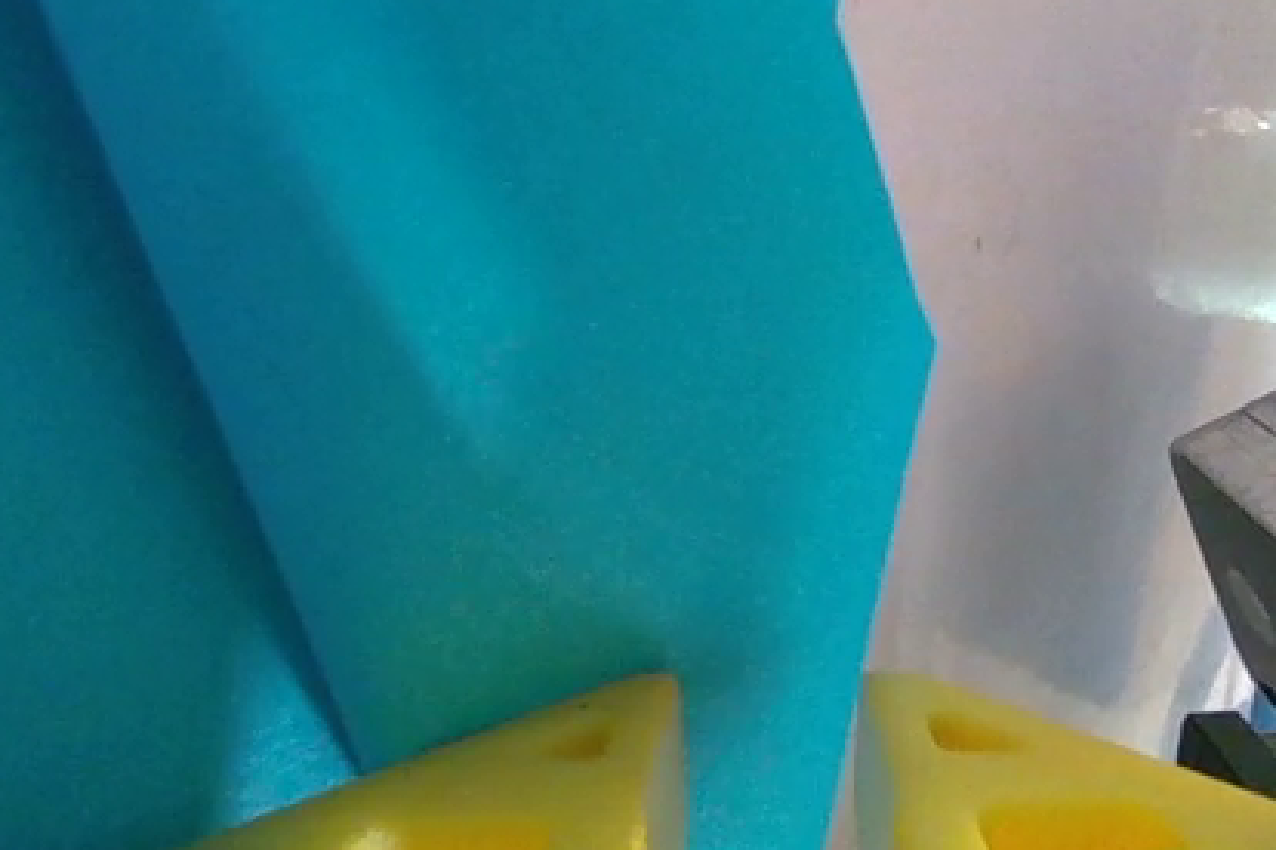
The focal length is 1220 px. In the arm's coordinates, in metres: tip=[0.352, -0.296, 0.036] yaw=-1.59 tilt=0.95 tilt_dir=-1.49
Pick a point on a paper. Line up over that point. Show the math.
Paper: at (377, 164)
Going straight down, the gripper lands at: (717, 710)
Offset right in the image ≈ -0.019 m
Offset up in the image ≈ 0.048 m
Image right, in the arm's axes = (cos(yaw), sin(yaw)) = (cos(-1.59), sin(-1.59)) = (-0.019, -1.000)
Image up, in the arm's axes = (-sin(yaw), cos(yaw)) = (1.000, -0.019)
Move = offset right × image right + offset up × image up = -0.019 × (-0.019, -1.000) + 0.048 × (1.000, -0.019) = (0.048, 0.018) m
New position = tip + move = (0.352, -0.296) + (0.048, 0.018) = (0.400, -0.278) m
Distance to move = √(0.048² + 0.018²) = 0.051 m
Lined up to begin with (within 0.02 m)? 0.051 ≥ 0.02, so no
